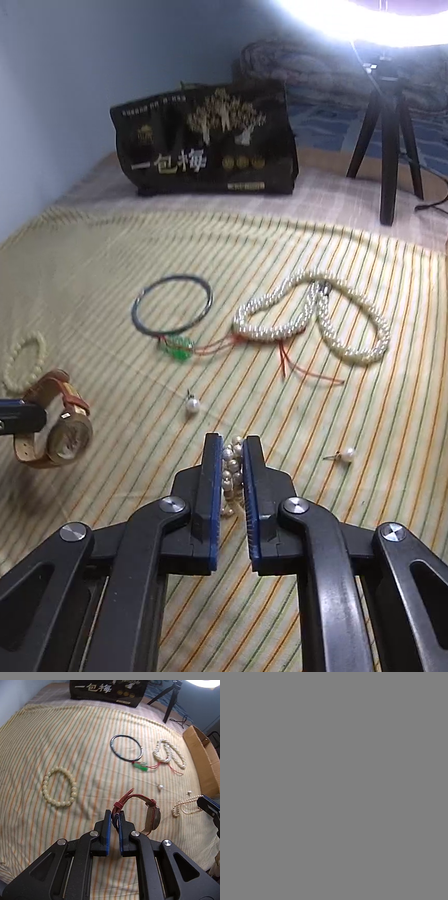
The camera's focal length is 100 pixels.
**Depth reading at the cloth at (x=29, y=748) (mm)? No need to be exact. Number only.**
146

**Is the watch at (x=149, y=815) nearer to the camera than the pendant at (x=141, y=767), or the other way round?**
watch

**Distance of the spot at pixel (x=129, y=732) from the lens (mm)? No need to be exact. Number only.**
211

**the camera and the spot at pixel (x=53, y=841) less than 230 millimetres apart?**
Yes.

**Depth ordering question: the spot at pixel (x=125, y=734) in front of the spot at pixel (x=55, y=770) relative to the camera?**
No.

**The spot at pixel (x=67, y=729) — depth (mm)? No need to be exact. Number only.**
177

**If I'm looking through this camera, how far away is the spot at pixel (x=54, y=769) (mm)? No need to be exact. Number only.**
148

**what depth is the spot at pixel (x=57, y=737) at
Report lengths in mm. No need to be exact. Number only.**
166

